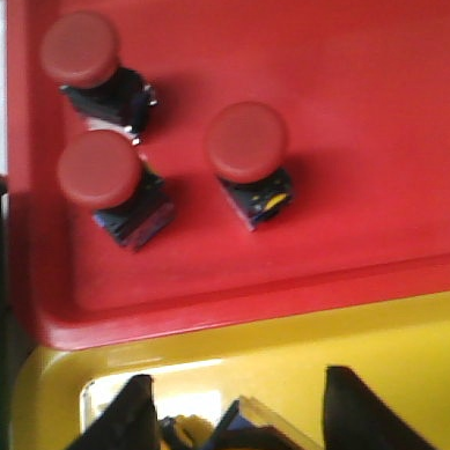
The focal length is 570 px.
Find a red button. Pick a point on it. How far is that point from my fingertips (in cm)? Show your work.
Where the fingertips would meet: at (250, 415), depth ≈ 11.7 cm
Red button: at (81, 46), depth ≈ 27.5 cm
Ahead = object depth - fingertip depth = 27.5 - 11.7 = 15.8 cm
Right of the fingertips ≈ -7.7 cm
Down from the fingertips ≈ -13.4 cm
Distance = √(ahead² + right² + down²) = √(15.8² + (-7.7)² + (-13.4)²) = 22.1 cm
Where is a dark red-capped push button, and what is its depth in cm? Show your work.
Position in the image: (98, 171)
Edge pixels: (63, 152), (136, 188)
Size in the image = √((136 - 63)² + (188 - 152)²) = 81 px
Real size ≈ 3.7 cm
Distance from the camera = focal length · real size / size in the image = 570 · 3.7 / 81 = 26.0 cm
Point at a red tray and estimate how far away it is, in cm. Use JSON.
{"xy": [445, 116], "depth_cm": 33.1}
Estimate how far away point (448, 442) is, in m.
0.291
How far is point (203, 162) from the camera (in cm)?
33.4
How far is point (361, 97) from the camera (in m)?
0.338
